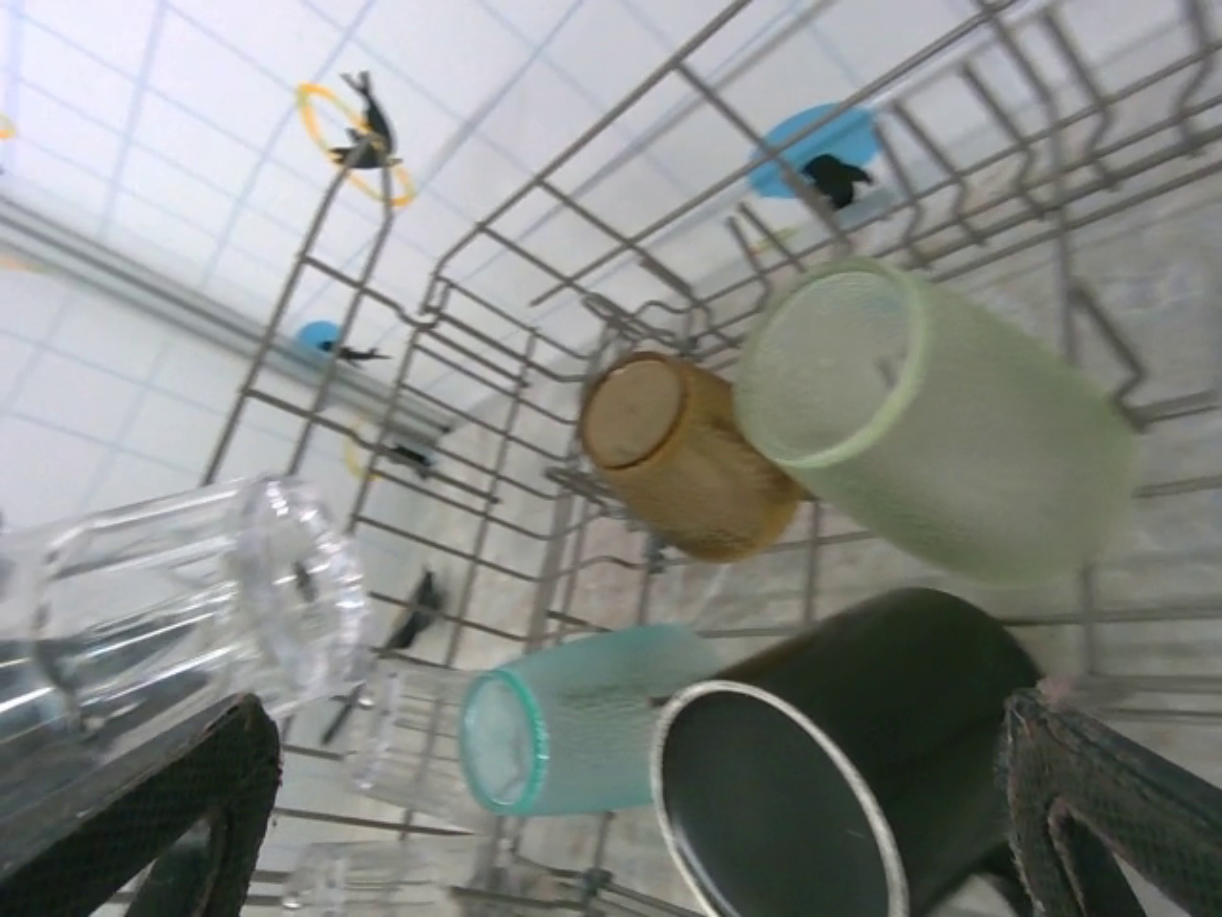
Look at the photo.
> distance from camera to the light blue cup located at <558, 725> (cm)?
~27.4 cm
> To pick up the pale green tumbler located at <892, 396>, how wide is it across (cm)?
~6.6 cm
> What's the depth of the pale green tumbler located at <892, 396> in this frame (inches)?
~6.8 in
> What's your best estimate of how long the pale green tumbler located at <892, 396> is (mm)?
~122 mm
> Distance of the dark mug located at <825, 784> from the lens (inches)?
~7.0 in
